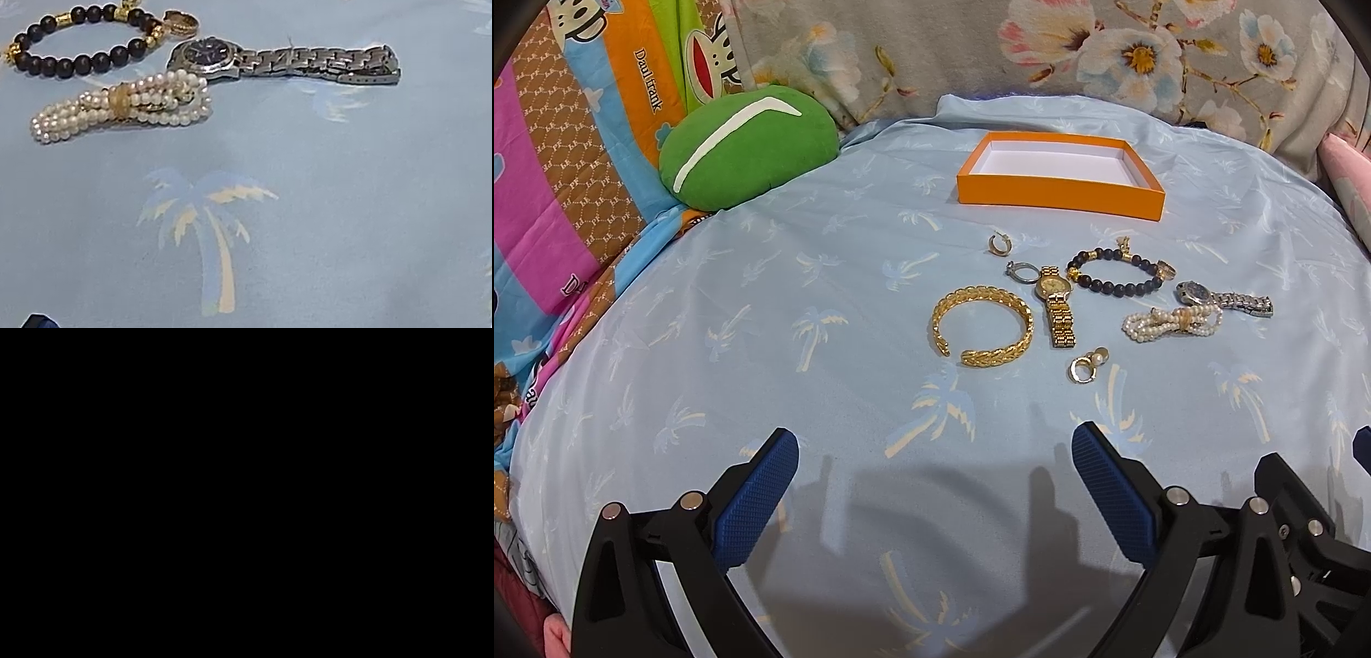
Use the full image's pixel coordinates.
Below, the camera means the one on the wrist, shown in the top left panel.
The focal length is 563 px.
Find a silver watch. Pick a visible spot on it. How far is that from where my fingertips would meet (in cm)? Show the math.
Where the fingertips would meet: at (284, 325), depth ~ 12.9 cm
Silver watch: at (289, 59), depth ~ 22.2 cm
Ahead = object depth - fingertip depth = 22.2 - 12.9 = 9.3 cm
Right of the fingertips ~ 0.3 cm
Down from the fingertips ~ -8.1 cm
Distance = sqrt(ahead**2 + right**2 + down**2) = sqrt(9.3**2 + 0.3**2 + (-8.1)**2) = 12.3 cm
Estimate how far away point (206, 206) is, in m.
0.174
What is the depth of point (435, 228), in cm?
16.7
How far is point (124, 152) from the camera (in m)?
0.192
